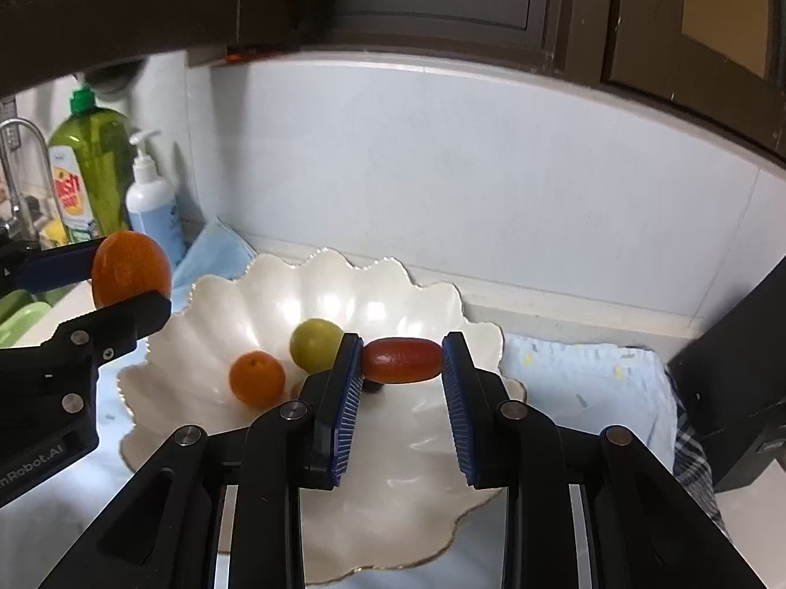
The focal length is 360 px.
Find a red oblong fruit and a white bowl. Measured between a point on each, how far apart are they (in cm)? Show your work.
Red oblong fruit: at (402, 359), depth ~ 11.4 cm
White bowl: at (427, 503), depth ~ 17.4 cm
Difference across the image ~ 11.8 cm
Depth difference = 17.4 - 11.4 = 6.0 cm
Total distance = sqrt(difference across the image**2 + depth difference**2) = sqrt(11.8**2 + 6.0**2) = 13.2 cm
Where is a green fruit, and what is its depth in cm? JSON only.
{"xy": [316, 343], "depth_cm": 26.9}
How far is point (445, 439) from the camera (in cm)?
22.8
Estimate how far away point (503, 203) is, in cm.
29.7
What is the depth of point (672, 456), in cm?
20.5
